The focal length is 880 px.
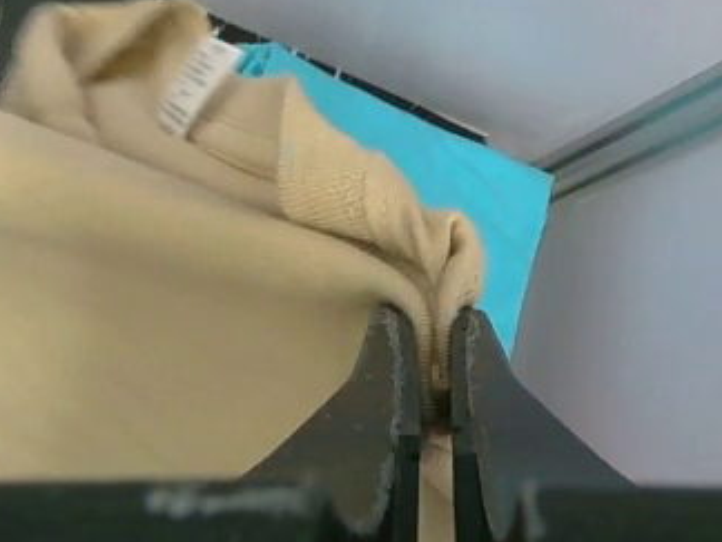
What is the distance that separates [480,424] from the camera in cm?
9.3

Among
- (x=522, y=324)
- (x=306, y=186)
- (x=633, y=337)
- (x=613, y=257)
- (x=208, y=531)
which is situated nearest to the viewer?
(x=208, y=531)

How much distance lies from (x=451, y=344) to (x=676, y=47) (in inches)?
17.02

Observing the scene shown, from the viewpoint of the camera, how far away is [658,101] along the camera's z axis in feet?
1.79

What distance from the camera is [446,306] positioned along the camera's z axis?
14.0 centimetres

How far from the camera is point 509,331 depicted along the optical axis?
55.2 centimetres

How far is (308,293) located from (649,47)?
402 mm

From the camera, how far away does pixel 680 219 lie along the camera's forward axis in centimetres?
53.2

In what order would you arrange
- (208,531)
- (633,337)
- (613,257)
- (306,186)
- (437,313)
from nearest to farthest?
(208,531)
(437,313)
(306,186)
(633,337)
(613,257)

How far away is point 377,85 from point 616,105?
0.553 feet

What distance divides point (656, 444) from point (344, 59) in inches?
12.69

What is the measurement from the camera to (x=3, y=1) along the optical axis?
1.743ft

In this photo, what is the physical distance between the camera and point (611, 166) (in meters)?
0.59

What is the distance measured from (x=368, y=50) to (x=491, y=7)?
104mm

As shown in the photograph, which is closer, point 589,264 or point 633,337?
point 633,337

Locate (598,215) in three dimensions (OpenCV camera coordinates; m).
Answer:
(0.171, -0.040, 0.616)

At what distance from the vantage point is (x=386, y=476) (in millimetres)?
80

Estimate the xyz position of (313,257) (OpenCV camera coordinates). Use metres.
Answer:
(-0.009, -0.003, 0.164)

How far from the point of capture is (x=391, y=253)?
0.496 feet

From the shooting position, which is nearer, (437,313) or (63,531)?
(63,531)

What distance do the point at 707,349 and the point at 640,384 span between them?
0.06 m

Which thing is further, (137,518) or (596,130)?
(596,130)

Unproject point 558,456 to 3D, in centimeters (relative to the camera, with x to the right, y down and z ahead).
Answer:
(1.9, 1.8, 8.4)
